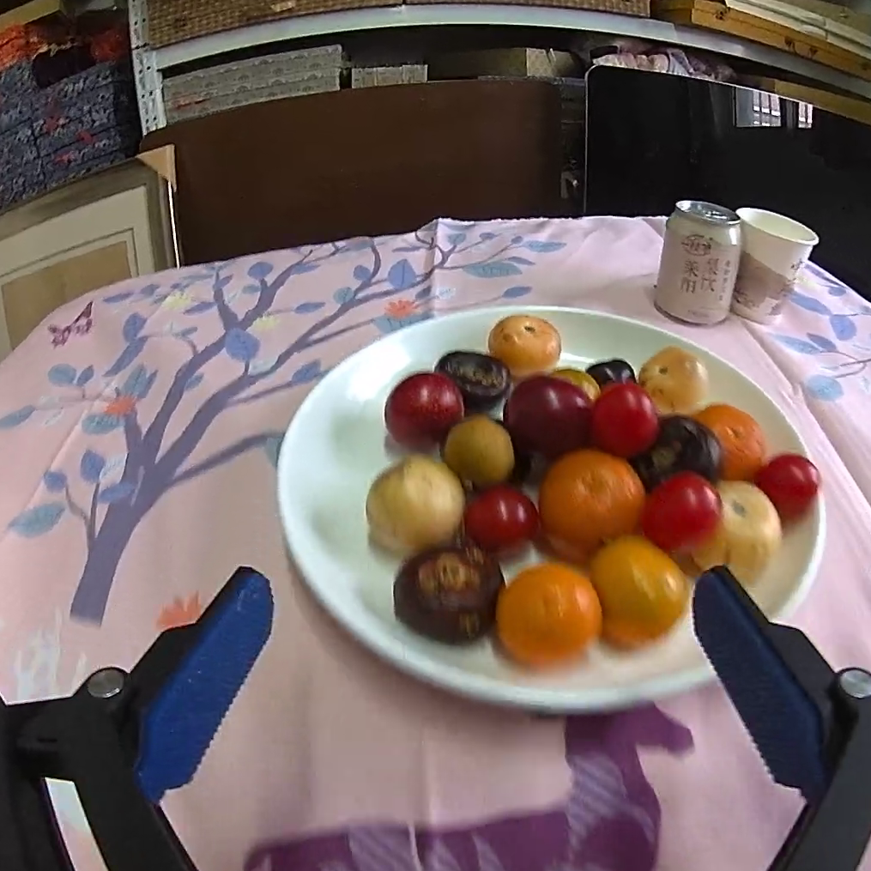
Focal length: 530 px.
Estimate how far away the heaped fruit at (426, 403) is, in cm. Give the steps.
Actual size ≈ 4.1 cm
Opposite edges: (394, 439), (450, 378)
Size in pixels = sqrt((450 - 394)^2 + (439 - 378)^2) = 83 px
Depth = focal length * actual size / size in pixels = 530 * 4.1 / 83 = 26.2 cm
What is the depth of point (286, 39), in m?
0.797
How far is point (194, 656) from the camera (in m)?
0.075
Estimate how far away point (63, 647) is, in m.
0.175
